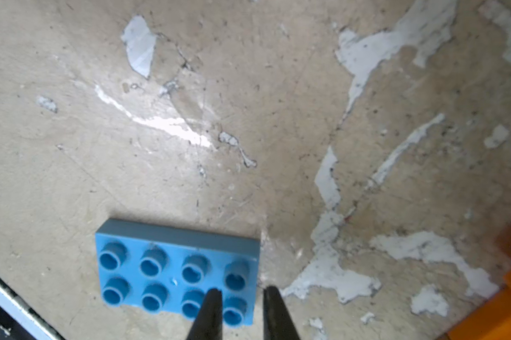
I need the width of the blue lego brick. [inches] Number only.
1.3
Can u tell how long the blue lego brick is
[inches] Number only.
2.4
